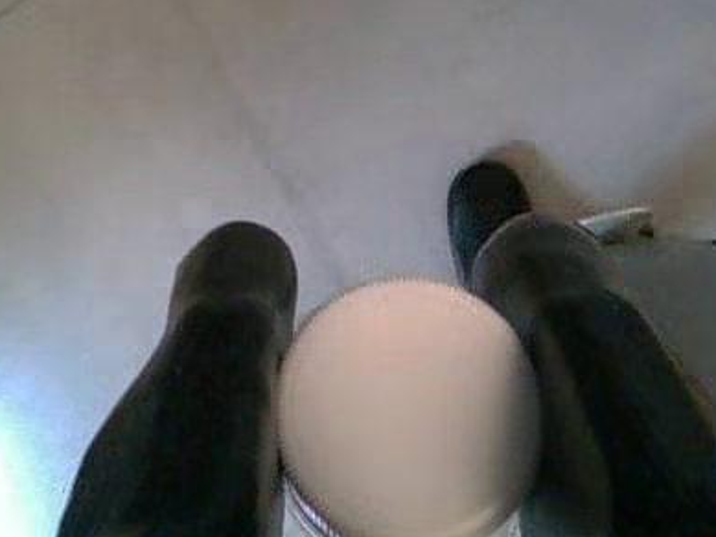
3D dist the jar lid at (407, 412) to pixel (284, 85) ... 55.9 centimeters
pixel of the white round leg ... not visible
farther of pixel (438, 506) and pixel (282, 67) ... pixel (282, 67)
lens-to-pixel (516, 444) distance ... 7.5 centimeters
